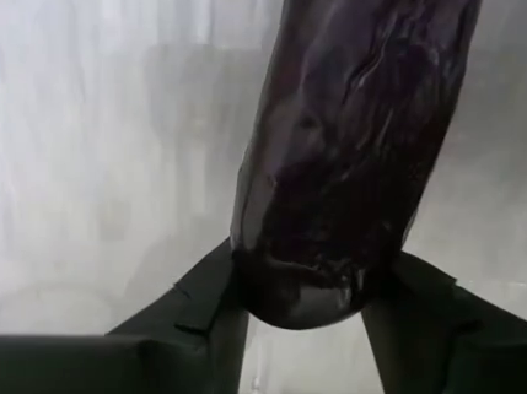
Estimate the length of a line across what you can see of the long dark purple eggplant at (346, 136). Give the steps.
True span ≈ 3.4 cm
Edges: (257, 113), (435, 159)
Span in the image = √((435 - 257)² + (159 - 113)²) = 184 px
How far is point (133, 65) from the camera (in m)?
0.109
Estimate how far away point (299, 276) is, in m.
0.080
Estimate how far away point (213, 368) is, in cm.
6.1
